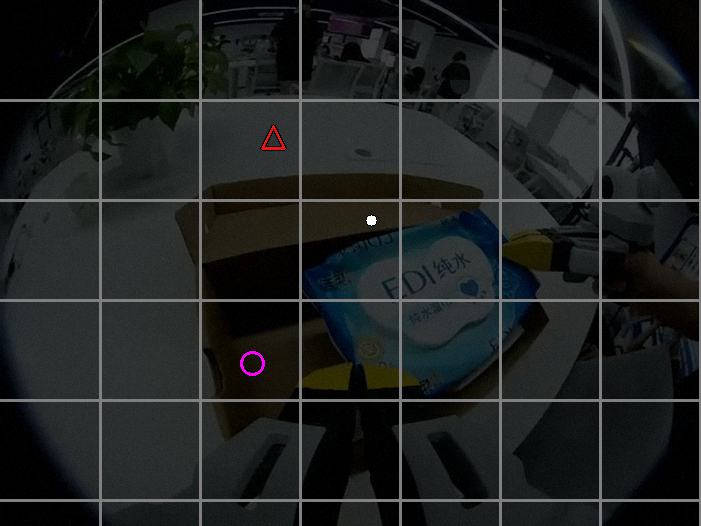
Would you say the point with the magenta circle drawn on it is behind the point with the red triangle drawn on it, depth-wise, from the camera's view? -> No
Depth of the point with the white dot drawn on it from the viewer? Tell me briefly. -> 8.9in or so.
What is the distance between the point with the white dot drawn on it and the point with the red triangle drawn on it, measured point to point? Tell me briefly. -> Just about 15.7in.
